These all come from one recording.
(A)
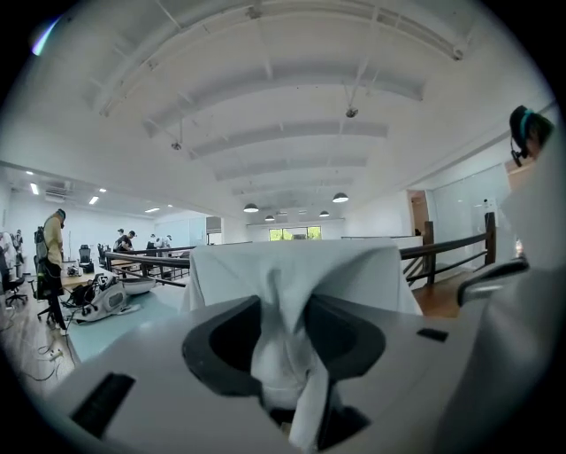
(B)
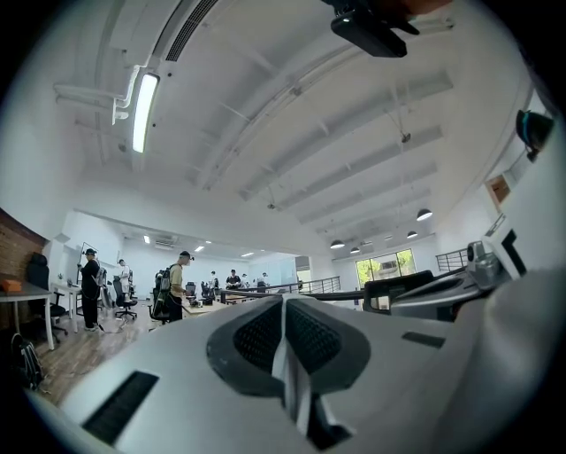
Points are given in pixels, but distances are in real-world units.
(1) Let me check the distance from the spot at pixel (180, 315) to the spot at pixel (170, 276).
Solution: 0.74 m
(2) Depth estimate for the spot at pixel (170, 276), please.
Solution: 1.85 m
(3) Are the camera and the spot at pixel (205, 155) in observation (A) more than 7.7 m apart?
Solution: No
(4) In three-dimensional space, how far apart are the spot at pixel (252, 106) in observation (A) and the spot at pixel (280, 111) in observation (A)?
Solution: 0.62 m
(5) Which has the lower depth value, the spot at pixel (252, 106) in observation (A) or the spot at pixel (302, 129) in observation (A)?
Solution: The spot at pixel (252, 106) in observation (A)
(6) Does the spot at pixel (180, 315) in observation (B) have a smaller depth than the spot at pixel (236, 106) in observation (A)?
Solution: Yes
